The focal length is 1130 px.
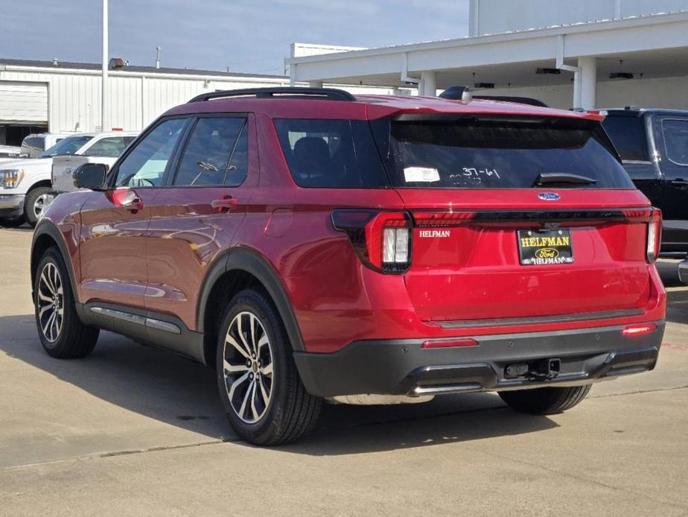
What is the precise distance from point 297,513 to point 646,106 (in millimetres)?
27791

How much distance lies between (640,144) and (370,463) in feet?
27.1

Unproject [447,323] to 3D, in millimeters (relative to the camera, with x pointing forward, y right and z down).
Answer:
(5215, 477, 301)

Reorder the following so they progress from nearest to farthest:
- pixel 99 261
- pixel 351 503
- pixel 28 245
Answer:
pixel 351 503 → pixel 99 261 → pixel 28 245

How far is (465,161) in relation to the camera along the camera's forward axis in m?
5.49

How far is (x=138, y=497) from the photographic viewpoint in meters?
4.83

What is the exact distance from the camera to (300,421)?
18.4 ft

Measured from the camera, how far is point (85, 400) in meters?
6.79

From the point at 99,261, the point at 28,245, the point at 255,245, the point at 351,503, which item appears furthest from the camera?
the point at 28,245

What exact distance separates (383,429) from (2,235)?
49.5 feet

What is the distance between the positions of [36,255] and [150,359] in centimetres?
125

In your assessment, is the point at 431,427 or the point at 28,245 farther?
the point at 28,245

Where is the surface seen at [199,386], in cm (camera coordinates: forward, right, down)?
(735, -94, 83)

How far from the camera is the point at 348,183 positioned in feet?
17.6

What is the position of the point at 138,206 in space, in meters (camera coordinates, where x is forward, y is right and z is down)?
(6.97, -1.27, -0.32)

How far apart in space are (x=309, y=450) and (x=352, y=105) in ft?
5.72

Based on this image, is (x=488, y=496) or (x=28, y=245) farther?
(x=28, y=245)

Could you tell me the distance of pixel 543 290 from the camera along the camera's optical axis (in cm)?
542

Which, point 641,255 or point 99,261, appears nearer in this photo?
point 641,255

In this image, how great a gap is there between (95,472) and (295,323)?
1.15m

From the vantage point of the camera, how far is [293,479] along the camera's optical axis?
5145 mm

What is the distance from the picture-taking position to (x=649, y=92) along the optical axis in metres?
30.3

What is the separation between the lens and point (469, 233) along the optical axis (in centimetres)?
528
